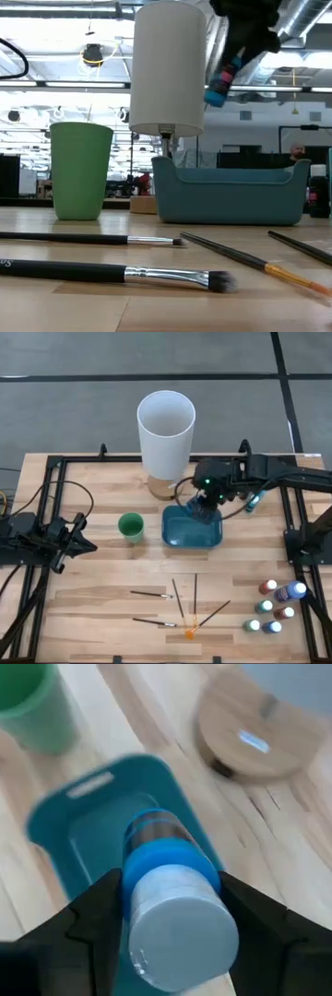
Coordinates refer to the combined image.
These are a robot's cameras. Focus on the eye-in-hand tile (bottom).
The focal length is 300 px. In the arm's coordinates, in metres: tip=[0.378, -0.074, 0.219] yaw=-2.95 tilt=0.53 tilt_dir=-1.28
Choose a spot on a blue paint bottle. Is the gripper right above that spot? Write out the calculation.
Blue paint bottle: pixel (167, 898)
Spot straight below the gripper: (170, 882)
Error right in the image ≈ -0.002 m
Error up in the image ≈ -0.004 m
Image right, in the arm's axes = (cos(yaw), sin(yaw)) = (cos(-2.95), sin(-2.95)) = (-0.982, -0.190)
Image up, in the arm's axes = (-sin(yaw), cos(yaw)) = (0.190, -0.982)
Move = error right · image right + error up · image up = -0.002 · (-0.982, -0.190) + (-0.004) · (0.190, -0.982) = (0.001, 0.004) m
Goal = tip + move = (0.378, -0.074) + (0.001, 0.004) = (0.379, -0.070) m
Length of the move = √(0.001² + 0.004²) = 0.004 m
Lined up (within 0.02 m)? 0.004 < 0.02, so yes
